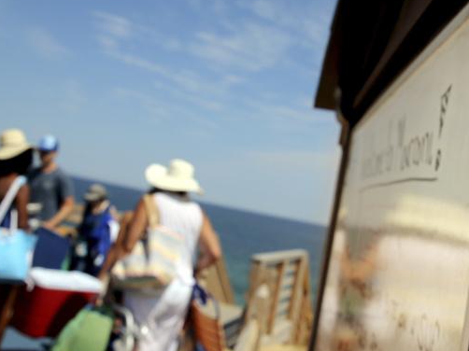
est. distance the red and white cooler near 52,300 to the wide-brim hat near 173,176: 4 ft
measured depth of the green beach bag near 85,339: 11 ft
the surface at 186,324 distance from the surface at 165,211: 3 ft
camera range to the wide-brim hat near 173,176: 13 ft
viewer distance to the red and white cooler near 52,300: 13 ft
sensor-to-surface at 165,211 distance: 12 ft
lens-to-surface at 170,216 distance: 12 ft
